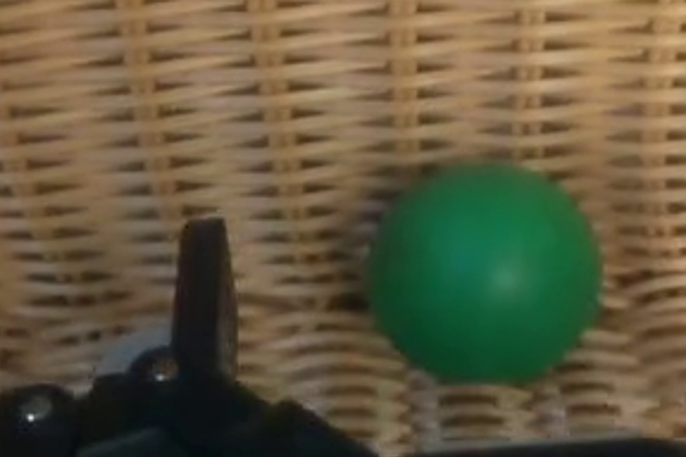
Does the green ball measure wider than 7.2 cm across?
No
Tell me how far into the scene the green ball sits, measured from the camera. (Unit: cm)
26.0 cm
